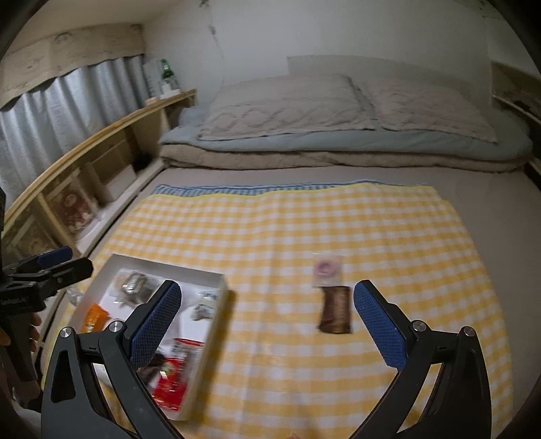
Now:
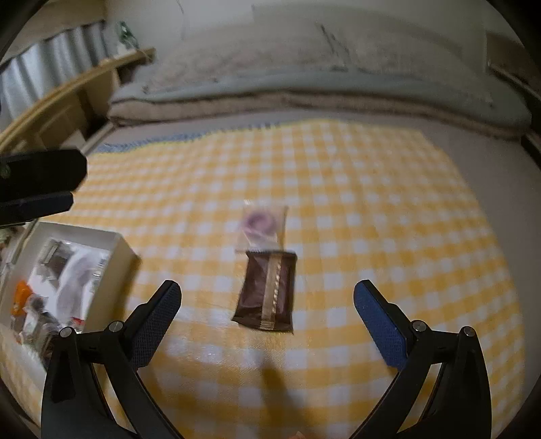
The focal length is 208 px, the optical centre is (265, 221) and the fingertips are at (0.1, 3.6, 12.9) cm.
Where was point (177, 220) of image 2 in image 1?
[262, 264]
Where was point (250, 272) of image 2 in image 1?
[325, 299]
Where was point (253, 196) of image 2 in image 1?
[317, 248]
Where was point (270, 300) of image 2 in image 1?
[338, 315]
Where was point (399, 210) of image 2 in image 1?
[414, 255]
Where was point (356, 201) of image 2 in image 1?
[385, 251]
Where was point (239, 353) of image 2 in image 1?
[322, 348]
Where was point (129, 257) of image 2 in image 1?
[226, 292]
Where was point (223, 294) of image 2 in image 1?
[309, 314]
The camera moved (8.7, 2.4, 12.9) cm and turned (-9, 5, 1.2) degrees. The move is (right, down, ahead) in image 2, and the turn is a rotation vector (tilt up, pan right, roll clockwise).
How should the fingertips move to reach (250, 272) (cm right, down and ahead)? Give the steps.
In image 1: (325, 299)
Lens distortion: too large to triangulate
Estimated depth ≈ 20.4 cm
Right of the camera = (x - centre x) * depth / focal length = (250 - 265) * 20.4 / 208 = -1.5 cm
Down from the camera = (y - centre y) * depth / focal length = (272 - 221) * 20.4 / 208 = 5.0 cm
From the fingertips = (right, down, depth) - fingertips = (-1.5, 5.0, 20.4) - (0.1, 3.6, 12.9) = (-1.6, 1.4, 7.5) cm
Between the fingers? no
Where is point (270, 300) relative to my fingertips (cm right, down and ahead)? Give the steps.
In image 1: (338, 315)
Lens distortion: too large to triangulate
Estimated depth ≈ 18.5 cm
Right of the camera ≈ 0.5 cm
Down from the camera ≈ 7.4 cm
From the fingertips = (right, down, depth) - fingertips = (0.5, 7.4, 18.5) - (0.1, 3.6, 12.9) = (0.4, 3.8, 5.6) cm
Between the fingers? no
